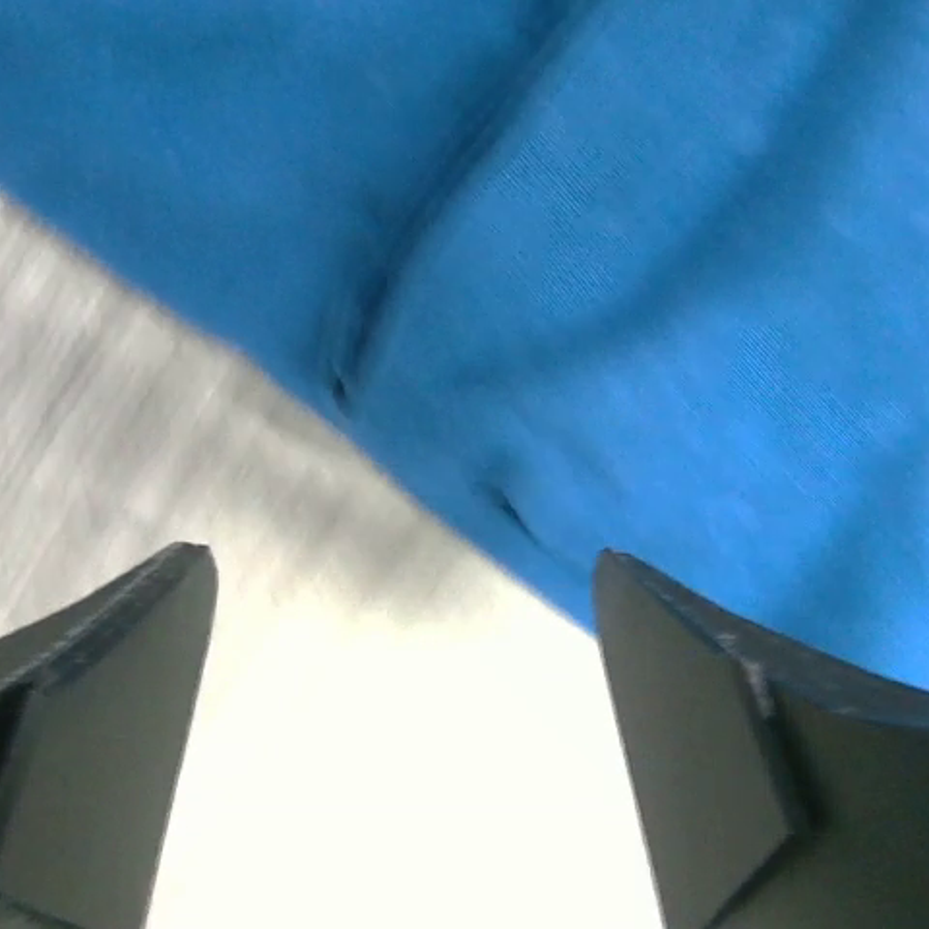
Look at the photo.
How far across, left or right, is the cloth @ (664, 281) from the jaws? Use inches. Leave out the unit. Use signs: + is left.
-2.1
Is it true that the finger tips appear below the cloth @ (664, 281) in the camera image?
yes
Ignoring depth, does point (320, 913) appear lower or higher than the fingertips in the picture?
lower
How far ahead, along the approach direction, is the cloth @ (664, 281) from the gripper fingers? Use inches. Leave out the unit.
1.9
